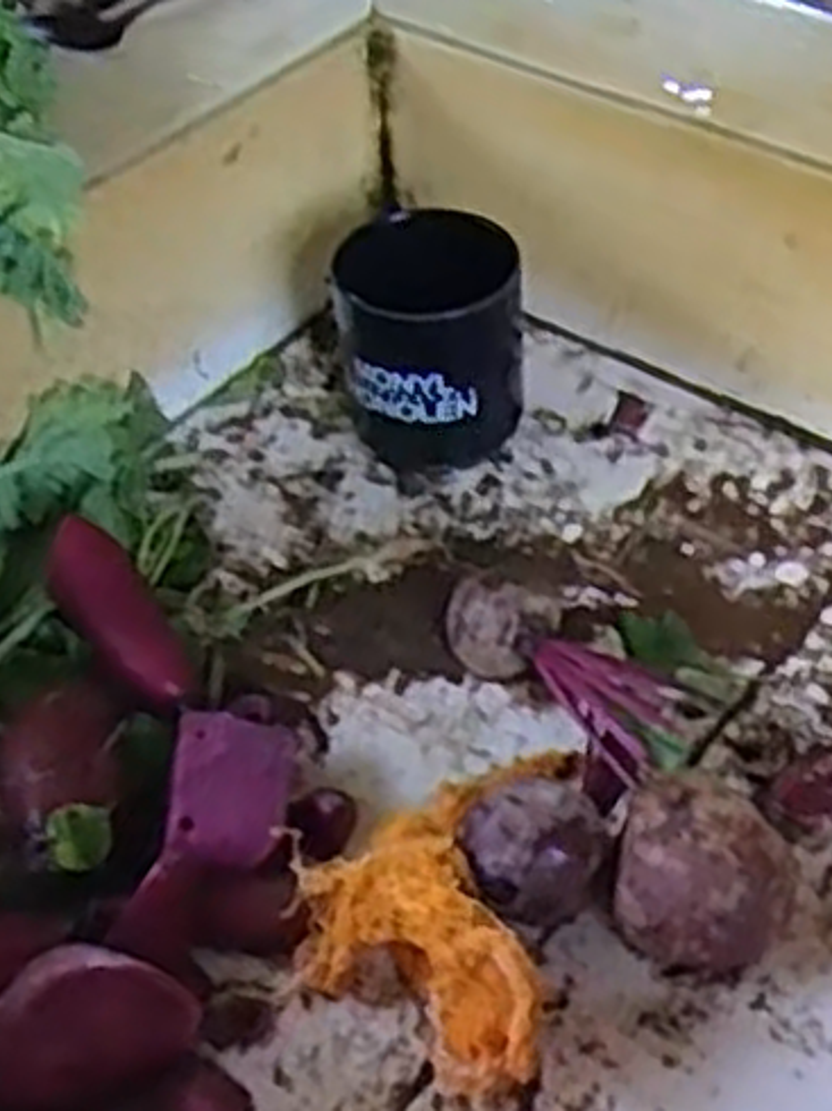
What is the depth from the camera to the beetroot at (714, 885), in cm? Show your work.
Edge pixels: (702, 772), (702, 974)
Physical span across the view ≈ 6.9 cm
Span in pixels = 974 − 772 = 202 px
Focal length ≈ 1520 px
Distance from the camera = focal length × physical span / span in pixels = 1520 × 6.9 / 202 = 51.9 cm
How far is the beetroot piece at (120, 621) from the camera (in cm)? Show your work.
Edge pixels: (59, 522), (180, 704)
Physical span across the view ≈ 8.9 cm
Span in pixels = √((180 − 59)² + (704 − 522)²) = 219 px
Distance from the camera = focal length × physical span / span in pixels = 1520 × 8.9 / 219 = 61.8 cm
